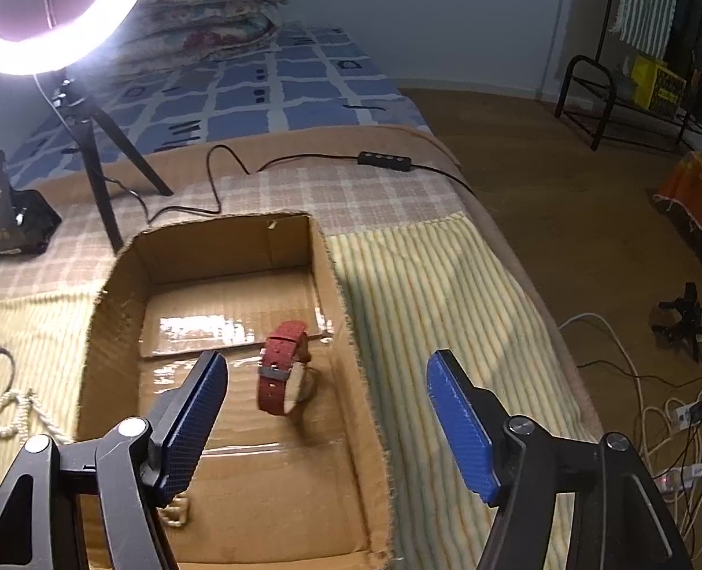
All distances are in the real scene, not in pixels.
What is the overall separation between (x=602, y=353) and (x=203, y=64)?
4.219 feet

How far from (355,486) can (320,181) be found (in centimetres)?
33.2

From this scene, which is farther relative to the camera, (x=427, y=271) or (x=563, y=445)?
(x=427, y=271)

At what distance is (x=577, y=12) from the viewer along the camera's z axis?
1174mm

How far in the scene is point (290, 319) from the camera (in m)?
0.28

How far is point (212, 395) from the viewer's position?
101 millimetres

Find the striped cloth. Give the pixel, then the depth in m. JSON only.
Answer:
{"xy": [450, 295], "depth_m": 0.305}

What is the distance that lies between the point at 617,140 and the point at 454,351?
1.92 metres

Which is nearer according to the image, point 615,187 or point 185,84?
point 185,84

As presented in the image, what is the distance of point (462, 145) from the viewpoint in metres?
1.18

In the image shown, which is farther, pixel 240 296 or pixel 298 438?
pixel 240 296

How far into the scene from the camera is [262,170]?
43.3 cm

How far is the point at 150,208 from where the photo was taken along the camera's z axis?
15.21 inches

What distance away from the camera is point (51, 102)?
0.767 ft

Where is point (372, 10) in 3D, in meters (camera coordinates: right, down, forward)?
(0.115, -1.180, 1.204)

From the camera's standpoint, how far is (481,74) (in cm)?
150.2

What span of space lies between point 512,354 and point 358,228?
195mm

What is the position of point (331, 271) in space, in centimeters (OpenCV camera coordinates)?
(-1.3, -0.9, 24.4)
